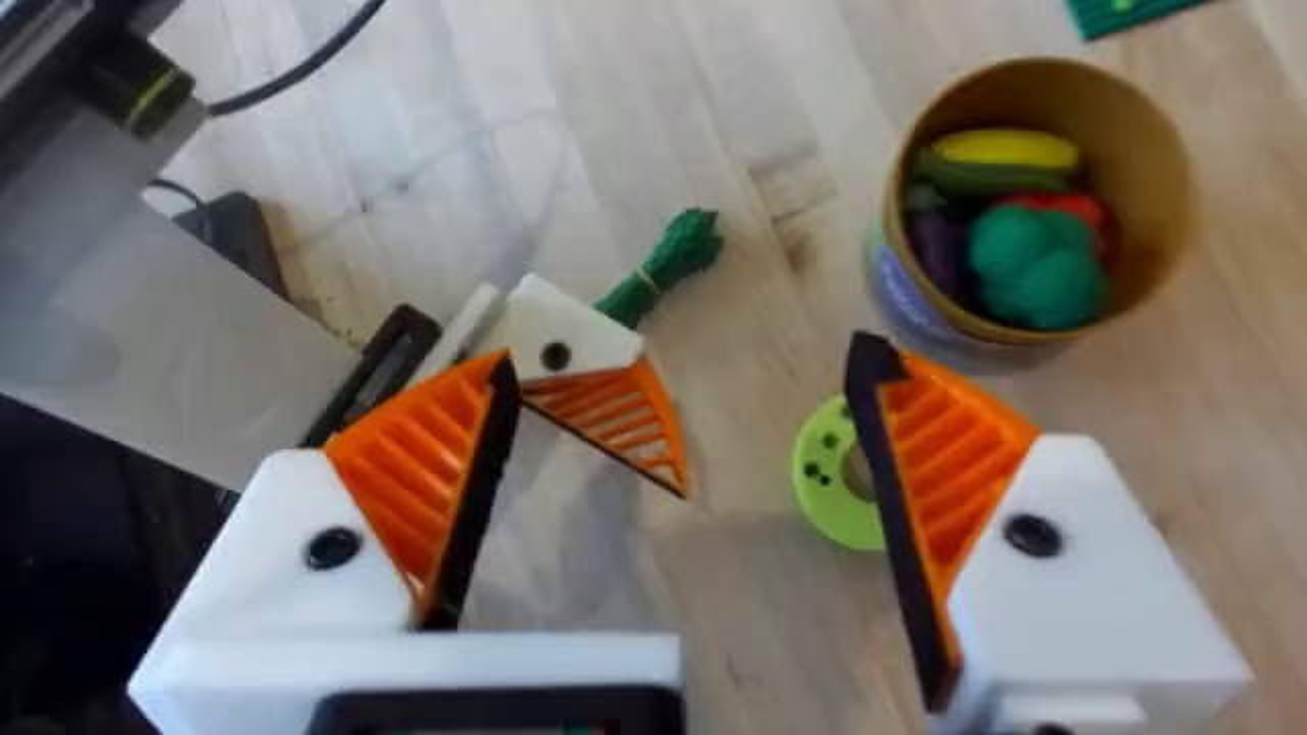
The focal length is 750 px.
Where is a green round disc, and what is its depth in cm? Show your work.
Location: (838, 474)
Edges: (811, 412), (848, 548)
Apparent size = √((848 − 811)² + (548 − 412)²) = 141 px
Physical size ≈ 7.5 cm
Depth = focal length × physical size ÷ apparent size = 750 × 7.5 ÷ 141 = 39.9 cm
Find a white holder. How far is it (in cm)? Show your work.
Location: (546, 335)
Edges: (502, 311), (600, 369)
Apparent size = √((600 − 502)² + (369 − 311)²) = 114 px
Physical size ≈ 4.1 cm
Depth = focal length × physical size ÷ apparent size = 750 × 4.1 ÷ 114 = 27.0 cm
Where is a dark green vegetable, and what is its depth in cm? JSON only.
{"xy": [664, 260], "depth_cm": 42.6}
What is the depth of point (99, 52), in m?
0.15
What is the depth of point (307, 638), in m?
0.10
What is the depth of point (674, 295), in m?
0.45
